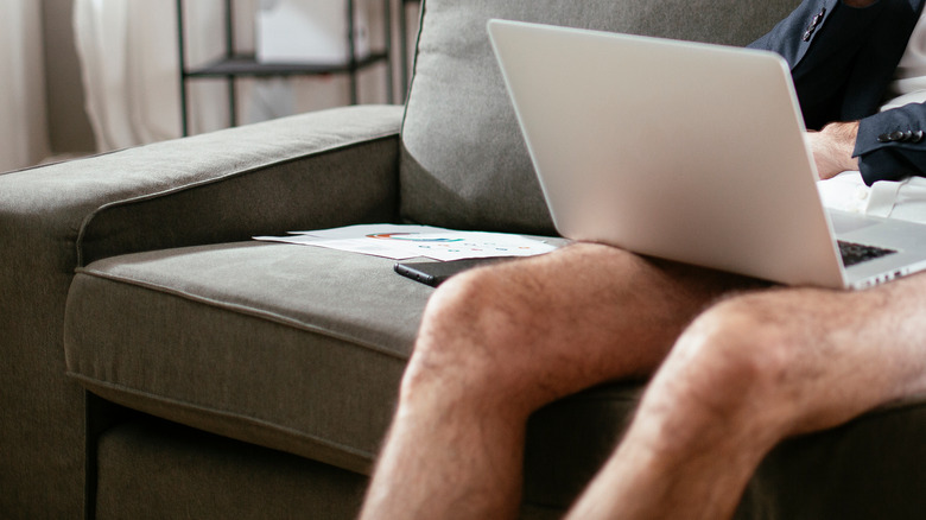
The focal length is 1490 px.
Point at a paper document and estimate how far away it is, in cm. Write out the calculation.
Pixel: (416, 241)
Endpoints: (257, 236), (556, 246)
Size in the image = sqrt((556 - 257)^2 + (246 - 236)^2) = 299 px
Actual size ≈ 36.2 cm
Depth = focal length * actual size / size in the image = 1490 * 36.2 / 299 = 180.4 cm
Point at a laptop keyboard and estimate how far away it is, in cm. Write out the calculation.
Pixel: (861, 253)
Endpoints: (839, 252), (895, 252)
Size in the image = 895 - 839 = 56 px
Actual size ≈ 5.1 cm
Depth = focal length * actual size / size in the image = 1490 * 5.1 / 56 = 135.7 cm
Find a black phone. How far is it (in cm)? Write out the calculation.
Pixel: (442, 268)
Endpoints: (397, 272), (514, 257)
Size in the image = sqrt((514 - 397)^2 + (272 - 257)^2) = 118 px
Actual size ≈ 12.7 cm
Depth = focal length * actual size / size in the image = 1490 * 12.7 / 118 = 160.4 cm
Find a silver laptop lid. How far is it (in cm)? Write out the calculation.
Pixel: (670, 148)
Endpoints: (489, 32), (833, 241)
Size in the image = sqrt((833 - 489)^2 + (241 - 32)^2) = 403 px
Actual size ≈ 35.7 cm
Depth = focal length * actual size / size in the image = 1490 * 35.7 / 403 = 132.0 cm
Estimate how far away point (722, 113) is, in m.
1.256
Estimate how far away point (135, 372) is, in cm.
162.2
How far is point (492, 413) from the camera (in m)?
1.309
